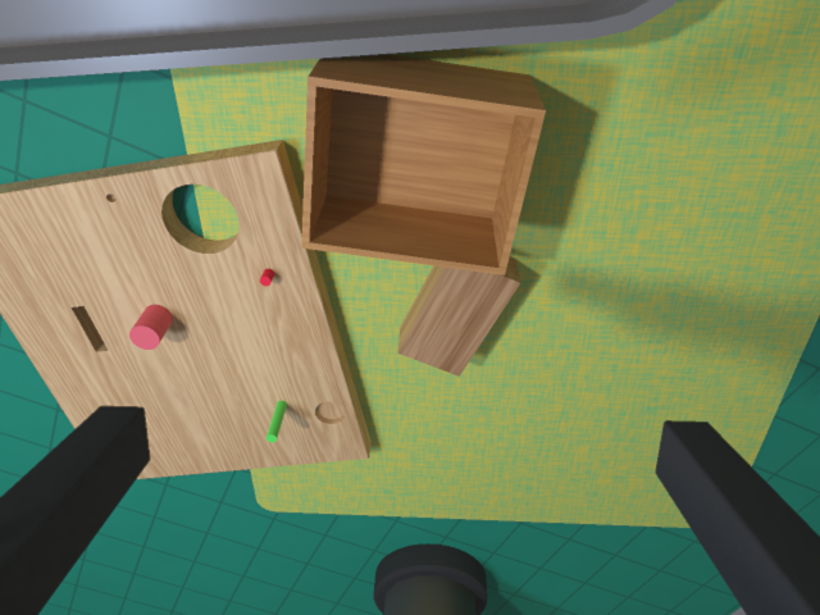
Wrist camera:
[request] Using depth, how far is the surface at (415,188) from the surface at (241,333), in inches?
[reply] approximately 5.2 in
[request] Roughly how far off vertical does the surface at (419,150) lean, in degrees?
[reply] approximately 90°
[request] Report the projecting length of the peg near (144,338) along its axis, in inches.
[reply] approximately 0.8 in
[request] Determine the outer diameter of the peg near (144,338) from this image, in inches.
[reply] approximately 0.6 in
